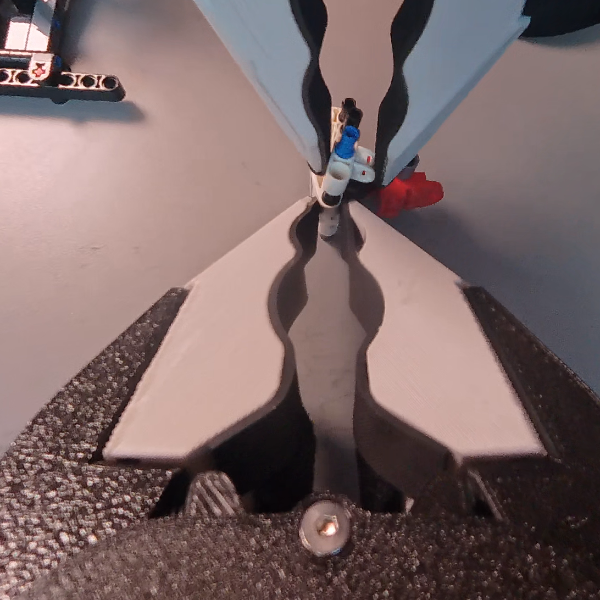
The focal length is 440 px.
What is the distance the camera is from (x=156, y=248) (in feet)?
0.556

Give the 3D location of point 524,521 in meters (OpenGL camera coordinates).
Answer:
(0.029, -0.028, -0.058)

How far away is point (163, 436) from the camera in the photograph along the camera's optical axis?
7.1 cm

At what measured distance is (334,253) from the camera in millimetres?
170

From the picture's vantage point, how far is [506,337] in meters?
0.082

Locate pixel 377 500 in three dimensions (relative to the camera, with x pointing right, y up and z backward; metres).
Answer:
(0.026, -0.062, -0.149)

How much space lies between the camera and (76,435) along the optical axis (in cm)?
7.2

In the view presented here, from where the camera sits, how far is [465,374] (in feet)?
0.251

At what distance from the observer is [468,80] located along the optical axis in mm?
90

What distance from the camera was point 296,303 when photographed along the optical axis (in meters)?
0.108

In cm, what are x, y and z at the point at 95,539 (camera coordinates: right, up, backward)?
(-2.5, -2.9, -6.1)

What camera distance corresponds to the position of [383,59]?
0.192m
